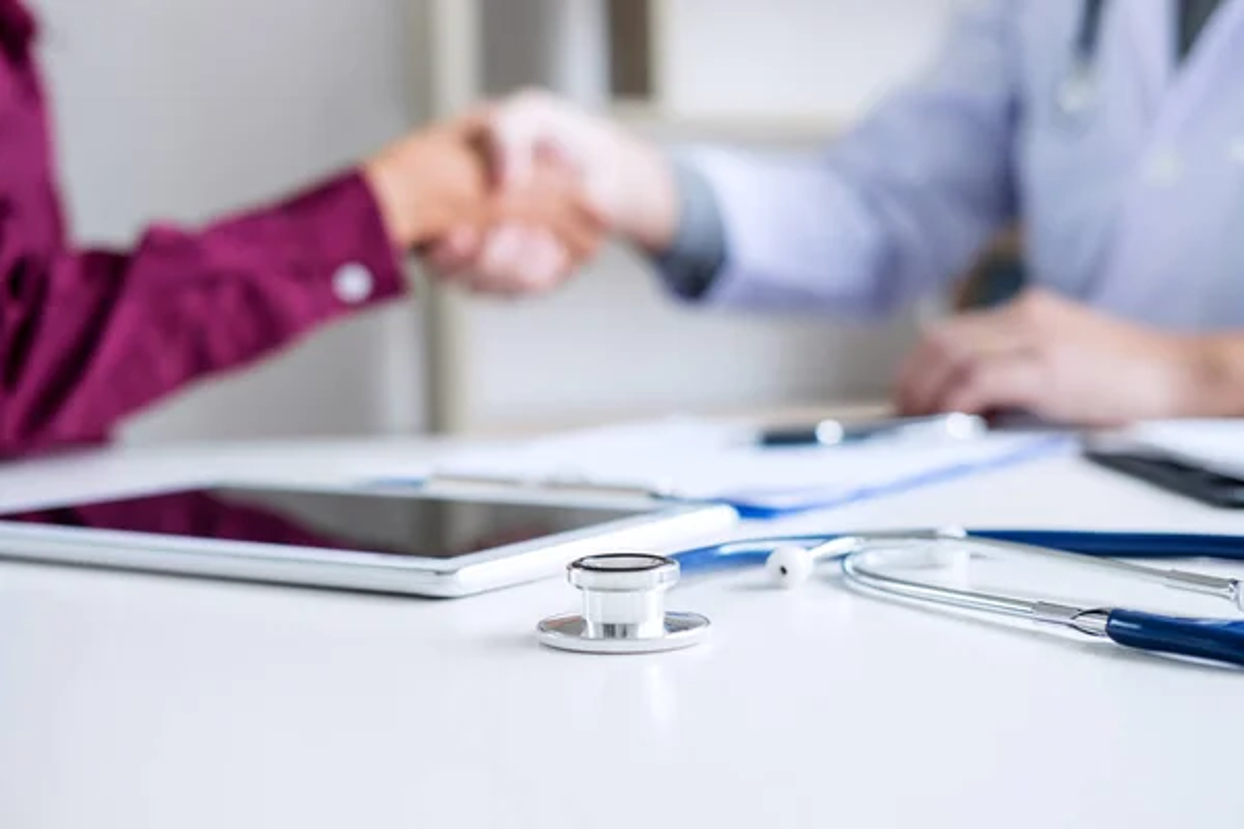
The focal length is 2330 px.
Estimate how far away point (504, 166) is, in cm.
142.0
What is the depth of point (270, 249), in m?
1.269
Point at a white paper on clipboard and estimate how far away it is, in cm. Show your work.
Location: (730, 463)
Opposite edges: (438, 469), (1060, 444)
Apparent span = sqrt((1060 - 438)^2 + (469 - 444)^2) = 623 px
True span: about 26.9 cm
Depth = focal length * true span / apparent span = 2330 * 26.9 / 623 = 100.6 cm
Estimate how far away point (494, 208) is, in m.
1.441
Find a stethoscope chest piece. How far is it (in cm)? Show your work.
Location: (623, 608)
Opposite edges: (540, 624), (708, 620)
Apparent span = sqrt((708 - 540)^2 + (624 - 620)^2) = 168 px
True span: about 5.2 cm
Depth = focal length * true span / apparent span = 2330 * 5.2 / 168 = 72.1 cm
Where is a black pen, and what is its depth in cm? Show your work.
Location: (875, 430)
Opposite edges: (757, 440), (987, 425)
Apparent span = sqrt((987 - 757)^2 + (440 - 425)^2) = 230 px
True span: about 11.0 cm
Depth = focal length * true span / apparent span = 2330 * 11.0 / 230 = 111.4 cm
